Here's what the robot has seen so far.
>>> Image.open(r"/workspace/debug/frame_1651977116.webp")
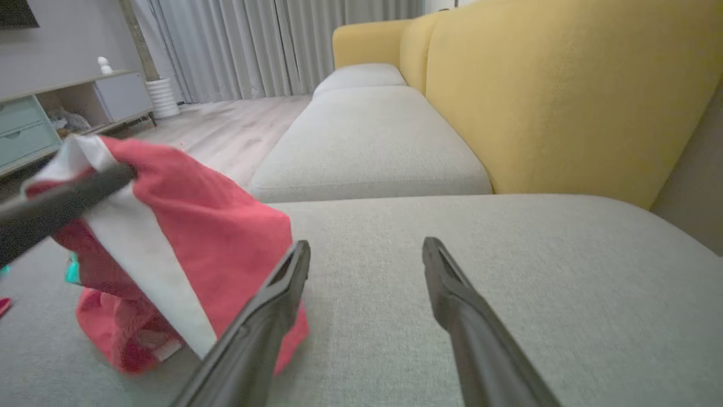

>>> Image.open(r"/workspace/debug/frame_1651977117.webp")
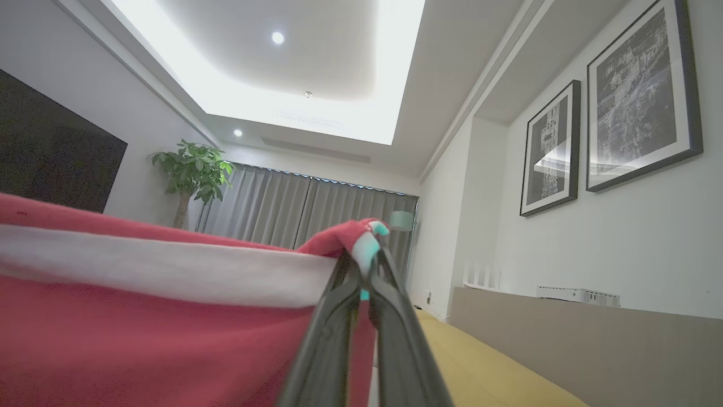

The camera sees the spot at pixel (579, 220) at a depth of 124.4 cm.
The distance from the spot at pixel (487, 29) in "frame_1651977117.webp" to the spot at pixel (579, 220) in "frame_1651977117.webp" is 142.7 cm.
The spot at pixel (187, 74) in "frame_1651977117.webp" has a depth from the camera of 275.6 cm.
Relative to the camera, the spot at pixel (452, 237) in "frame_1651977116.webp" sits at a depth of 34.5 cm.
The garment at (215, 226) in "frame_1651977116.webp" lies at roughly 18.7 cm from the camera.
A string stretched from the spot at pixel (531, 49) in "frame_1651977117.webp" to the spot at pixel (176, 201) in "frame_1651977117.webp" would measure 382.1 cm.
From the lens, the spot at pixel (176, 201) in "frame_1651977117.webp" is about 340.4 cm away.
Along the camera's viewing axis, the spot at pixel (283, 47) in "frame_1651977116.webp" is 324.6 cm out.
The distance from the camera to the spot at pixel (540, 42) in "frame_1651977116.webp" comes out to 47.1 cm.
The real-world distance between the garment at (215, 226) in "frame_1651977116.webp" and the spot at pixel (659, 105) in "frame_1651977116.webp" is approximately 66.6 cm.
